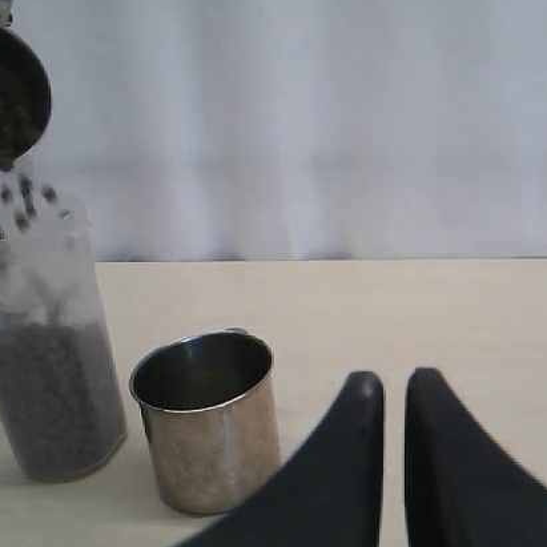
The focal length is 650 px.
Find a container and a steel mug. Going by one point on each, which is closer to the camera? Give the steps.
Container: pixel (21, 284), depth ≈ 36.6 cm
Steel mug: pixel (202, 387), depth ≈ 44.8 cm
Depths: 36.6 < 44.8
Closer to the camera: container
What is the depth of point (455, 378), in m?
0.53
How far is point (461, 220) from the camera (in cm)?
72.5
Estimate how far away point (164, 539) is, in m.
0.39
